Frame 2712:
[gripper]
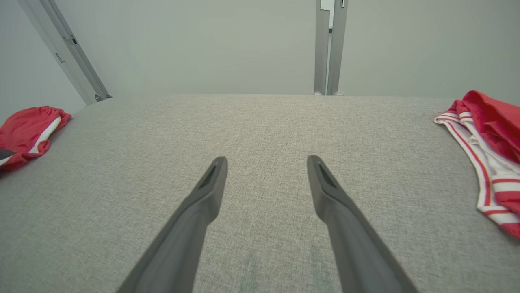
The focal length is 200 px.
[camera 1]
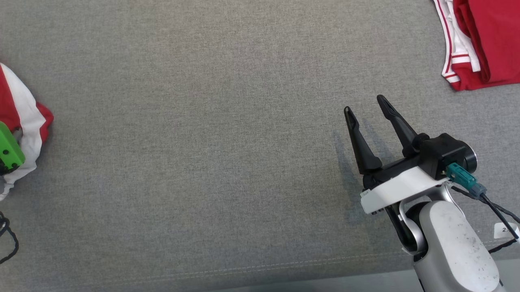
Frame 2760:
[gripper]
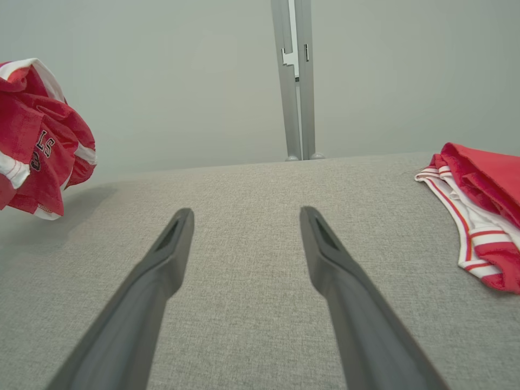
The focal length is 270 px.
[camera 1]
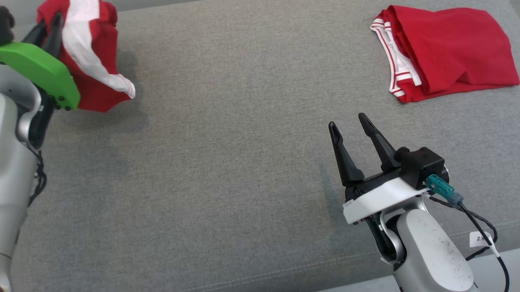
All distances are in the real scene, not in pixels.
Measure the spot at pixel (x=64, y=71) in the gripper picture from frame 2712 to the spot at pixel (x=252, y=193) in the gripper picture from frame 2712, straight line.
Best guess: 0.977 meters.
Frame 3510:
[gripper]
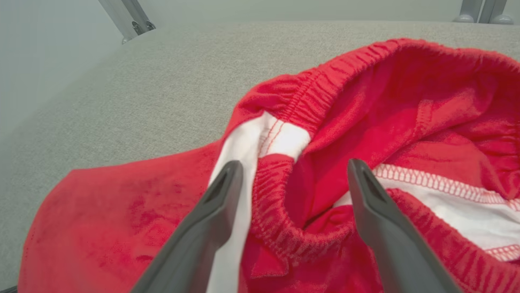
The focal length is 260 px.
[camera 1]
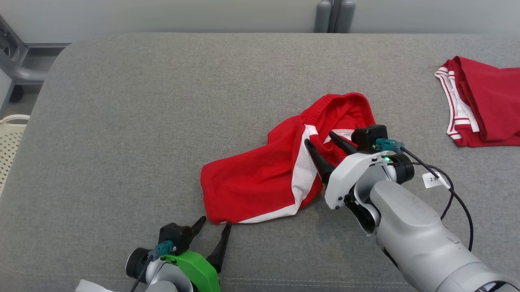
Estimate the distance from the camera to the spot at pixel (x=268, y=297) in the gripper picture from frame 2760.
Looks like 0.214 meters.
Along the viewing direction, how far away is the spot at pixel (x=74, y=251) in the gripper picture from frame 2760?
Looks like 0.296 meters.
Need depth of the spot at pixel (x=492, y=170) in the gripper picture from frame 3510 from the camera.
About 0.118 meters from the camera.
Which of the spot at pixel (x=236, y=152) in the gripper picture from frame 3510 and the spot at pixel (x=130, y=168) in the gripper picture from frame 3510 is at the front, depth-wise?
Closer: the spot at pixel (x=236, y=152) in the gripper picture from frame 3510
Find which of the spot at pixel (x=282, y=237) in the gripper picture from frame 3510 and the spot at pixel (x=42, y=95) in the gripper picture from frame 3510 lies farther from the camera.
The farther one is the spot at pixel (x=42, y=95) in the gripper picture from frame 3510.
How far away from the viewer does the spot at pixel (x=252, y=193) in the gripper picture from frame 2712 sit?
That's 0.195 meters.
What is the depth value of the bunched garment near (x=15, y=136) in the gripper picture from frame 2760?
About 0.264 meters.
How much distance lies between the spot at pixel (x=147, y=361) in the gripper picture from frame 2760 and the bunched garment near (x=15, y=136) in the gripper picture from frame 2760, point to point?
~0.331 meters
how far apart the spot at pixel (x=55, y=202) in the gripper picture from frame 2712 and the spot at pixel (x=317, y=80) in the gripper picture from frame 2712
About 0.640 meters apart.
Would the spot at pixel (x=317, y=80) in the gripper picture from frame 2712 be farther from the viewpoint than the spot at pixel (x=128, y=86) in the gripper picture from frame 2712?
no
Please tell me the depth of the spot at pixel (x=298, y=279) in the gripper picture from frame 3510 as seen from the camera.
Around 0.113 meters.
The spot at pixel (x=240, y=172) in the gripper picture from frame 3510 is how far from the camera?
Roughly 0.103 meters.
